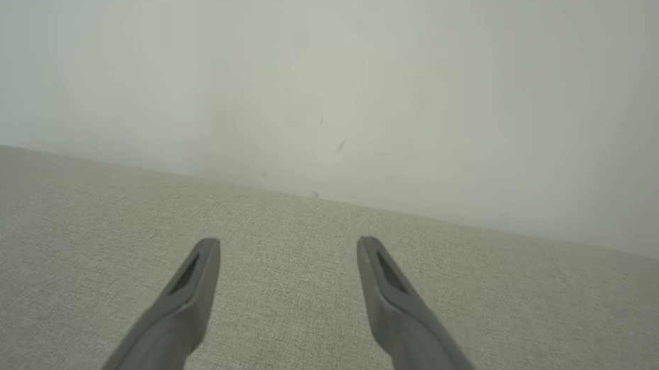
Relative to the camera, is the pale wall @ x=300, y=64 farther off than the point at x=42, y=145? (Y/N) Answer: N
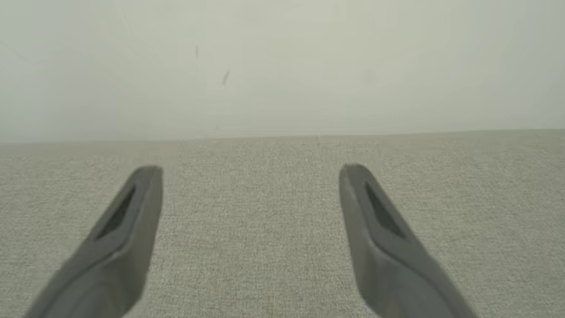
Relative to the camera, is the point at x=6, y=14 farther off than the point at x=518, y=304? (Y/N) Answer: Y
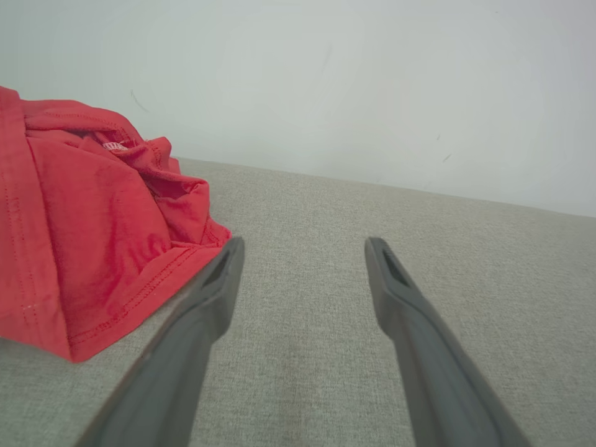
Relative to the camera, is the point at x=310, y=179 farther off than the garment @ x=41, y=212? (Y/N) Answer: Y
